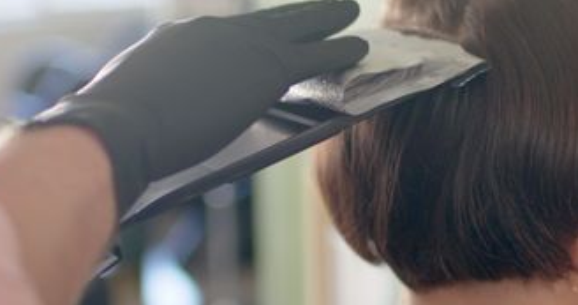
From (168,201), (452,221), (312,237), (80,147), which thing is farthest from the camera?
(312,237)

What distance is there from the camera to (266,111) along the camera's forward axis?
885 mm

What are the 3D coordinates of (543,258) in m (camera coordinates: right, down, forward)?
(0.21, 0.09, 1.02)

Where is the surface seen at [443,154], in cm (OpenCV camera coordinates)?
(12, 0, 100)

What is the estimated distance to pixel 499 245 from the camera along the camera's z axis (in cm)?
101

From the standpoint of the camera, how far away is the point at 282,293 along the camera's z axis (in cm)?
365

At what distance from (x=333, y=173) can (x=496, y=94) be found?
206 mm

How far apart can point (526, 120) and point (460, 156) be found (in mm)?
63

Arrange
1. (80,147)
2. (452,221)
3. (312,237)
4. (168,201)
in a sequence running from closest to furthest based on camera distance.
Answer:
(80,147) → (168,201) → (452,221) → (312,237)

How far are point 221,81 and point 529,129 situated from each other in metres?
0.27

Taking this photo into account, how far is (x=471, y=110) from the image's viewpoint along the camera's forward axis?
0.97 m

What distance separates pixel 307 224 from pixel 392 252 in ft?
7.03

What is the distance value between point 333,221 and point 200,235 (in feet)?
11.7

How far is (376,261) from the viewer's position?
117 centimetres

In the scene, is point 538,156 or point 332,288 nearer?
point 538,156

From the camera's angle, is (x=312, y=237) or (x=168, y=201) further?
(x=312, y=237)

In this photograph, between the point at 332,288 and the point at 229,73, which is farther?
the point at 332,288

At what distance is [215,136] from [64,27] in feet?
13.2

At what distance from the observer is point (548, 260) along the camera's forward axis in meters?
1.02

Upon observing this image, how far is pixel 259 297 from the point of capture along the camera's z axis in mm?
4068

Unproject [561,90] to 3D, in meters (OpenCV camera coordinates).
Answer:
(0.21, -0.05, 0.96)

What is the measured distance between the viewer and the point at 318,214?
3121 millimetres

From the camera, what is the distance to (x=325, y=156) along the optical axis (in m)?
1.12
